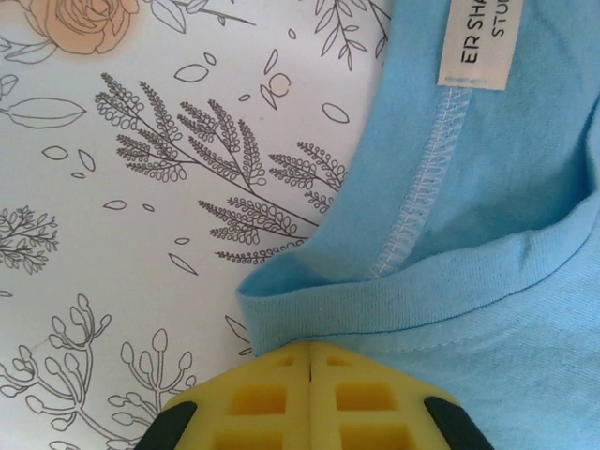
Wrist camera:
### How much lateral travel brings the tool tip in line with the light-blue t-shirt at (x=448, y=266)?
right by 0.035 metres

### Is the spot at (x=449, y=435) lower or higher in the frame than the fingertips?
lower

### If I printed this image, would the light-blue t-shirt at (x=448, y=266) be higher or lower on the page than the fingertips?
higher

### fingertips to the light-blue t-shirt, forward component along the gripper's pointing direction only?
0.009 metres

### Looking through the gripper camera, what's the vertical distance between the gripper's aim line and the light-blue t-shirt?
up by 0.022 metres

